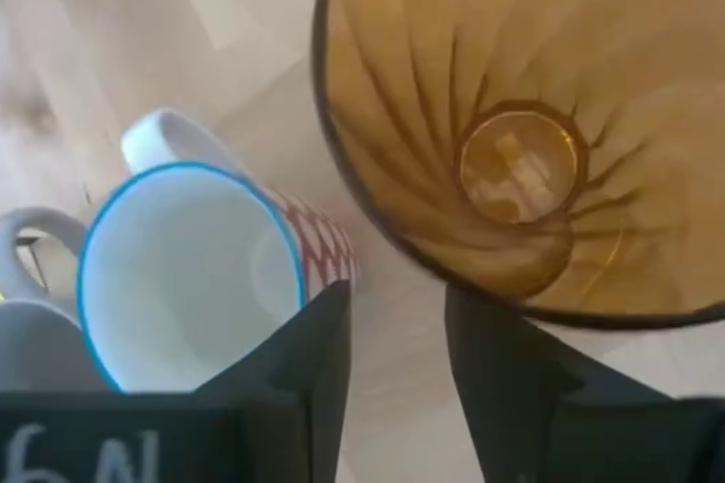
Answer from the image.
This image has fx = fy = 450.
- the looped handle near (10, 276) left-right relation to gripper: left
- axial distance tip to the looped handle near (10, 276): 7.8 cm
